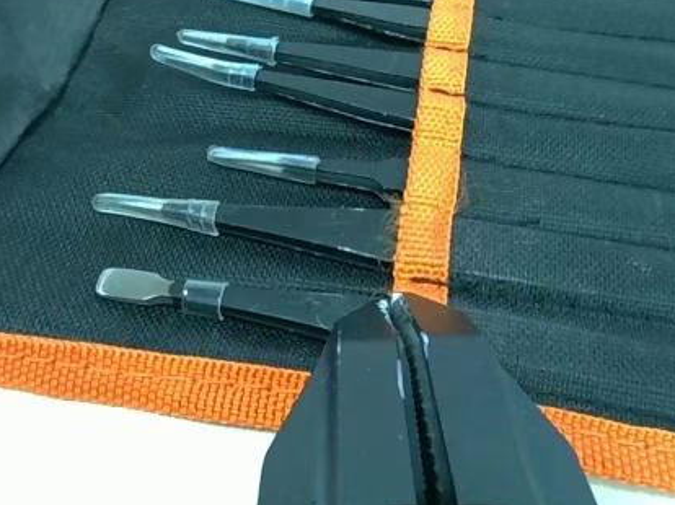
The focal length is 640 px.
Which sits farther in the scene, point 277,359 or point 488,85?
point 488,85

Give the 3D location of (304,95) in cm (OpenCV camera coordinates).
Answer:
(-0.7, -3.1, 13.0)

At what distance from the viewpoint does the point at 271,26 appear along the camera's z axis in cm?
14.6

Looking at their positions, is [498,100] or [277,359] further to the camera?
[498,100]

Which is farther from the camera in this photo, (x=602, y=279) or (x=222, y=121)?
(x=222, y=121)

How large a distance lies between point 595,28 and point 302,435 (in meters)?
0.118

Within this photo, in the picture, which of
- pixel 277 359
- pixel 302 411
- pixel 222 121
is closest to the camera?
pixel 302 411

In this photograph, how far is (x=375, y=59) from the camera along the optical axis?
0.135 meters

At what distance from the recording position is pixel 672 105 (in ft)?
0.423

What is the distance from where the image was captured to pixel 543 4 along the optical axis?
0.149m

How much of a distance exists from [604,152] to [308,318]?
2.55 inches

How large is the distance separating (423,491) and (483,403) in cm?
1.4

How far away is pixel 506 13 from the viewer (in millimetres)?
148

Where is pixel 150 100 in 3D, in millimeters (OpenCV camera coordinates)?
(-38, -31, 134)

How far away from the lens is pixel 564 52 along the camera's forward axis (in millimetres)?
139

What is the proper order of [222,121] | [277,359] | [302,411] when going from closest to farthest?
1. [302,411]
2. [277,359]
3. [222,121]

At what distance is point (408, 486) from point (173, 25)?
123 mm

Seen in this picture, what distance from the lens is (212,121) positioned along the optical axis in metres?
0.129

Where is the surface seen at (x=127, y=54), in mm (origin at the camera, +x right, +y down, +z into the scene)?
(-46, -43, 143)

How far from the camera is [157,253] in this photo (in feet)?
0.364

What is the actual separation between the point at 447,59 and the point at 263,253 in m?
0.059

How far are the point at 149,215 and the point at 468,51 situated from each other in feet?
0.244

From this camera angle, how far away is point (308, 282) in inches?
4.20
